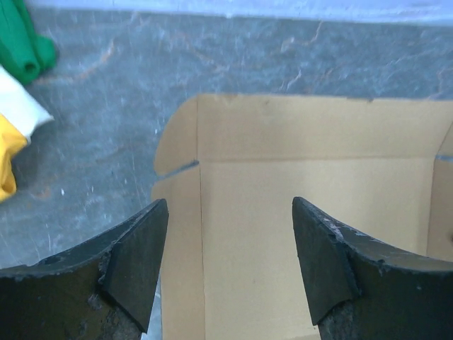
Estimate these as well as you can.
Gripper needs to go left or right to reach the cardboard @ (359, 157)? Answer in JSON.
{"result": "right"}
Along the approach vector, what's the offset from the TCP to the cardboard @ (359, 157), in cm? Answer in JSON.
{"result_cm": 10.2}
